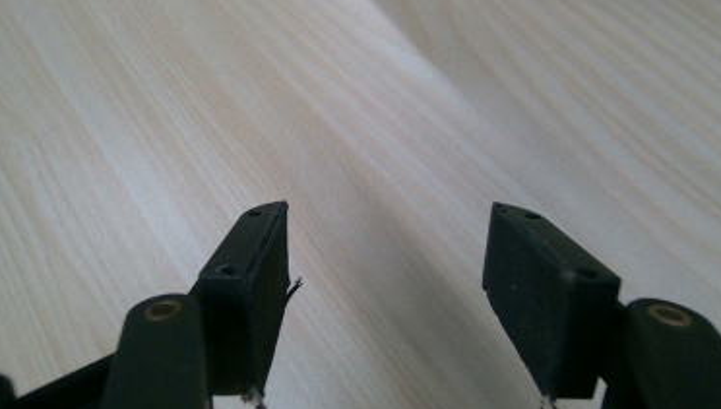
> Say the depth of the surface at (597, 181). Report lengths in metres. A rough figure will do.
The camera is 0.15 metres from the surface at (597, 181).
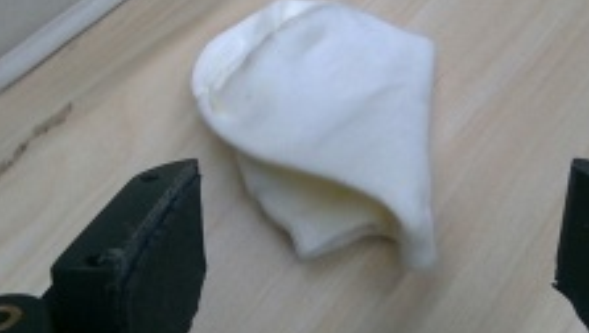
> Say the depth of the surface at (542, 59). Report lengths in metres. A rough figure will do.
The camera is 0.21 metres from the surface at (542, 59).
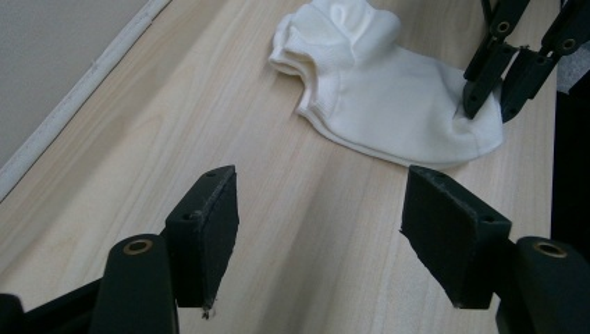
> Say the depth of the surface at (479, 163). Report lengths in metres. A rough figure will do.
The camera is 0.18 metres from the surface at (479, 163).
